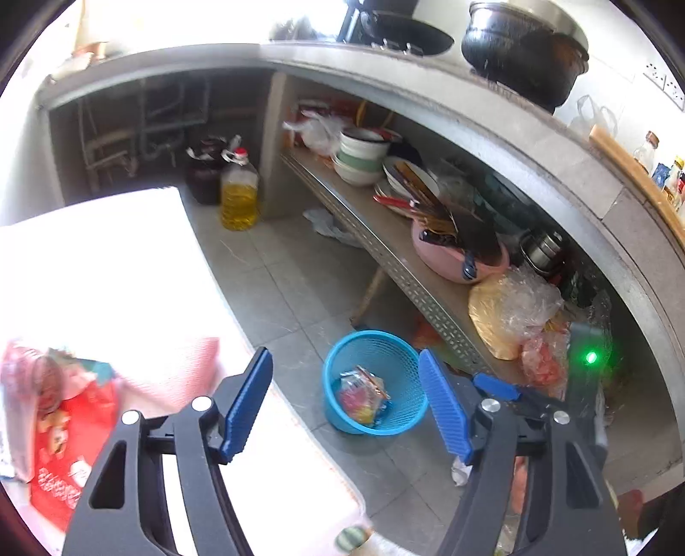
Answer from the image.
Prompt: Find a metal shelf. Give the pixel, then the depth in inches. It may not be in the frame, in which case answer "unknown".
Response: (x=411, y=274), 22 in

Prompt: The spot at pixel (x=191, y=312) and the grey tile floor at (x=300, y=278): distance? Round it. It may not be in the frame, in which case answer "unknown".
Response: Roughly 28 in.

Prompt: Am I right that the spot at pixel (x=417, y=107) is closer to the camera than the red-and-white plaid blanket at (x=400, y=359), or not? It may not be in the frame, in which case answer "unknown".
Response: unknown

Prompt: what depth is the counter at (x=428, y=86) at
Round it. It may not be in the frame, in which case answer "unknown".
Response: Roughly 12 in.

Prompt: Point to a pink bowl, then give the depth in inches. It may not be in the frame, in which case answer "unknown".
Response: (x=454, y=261), 20 in

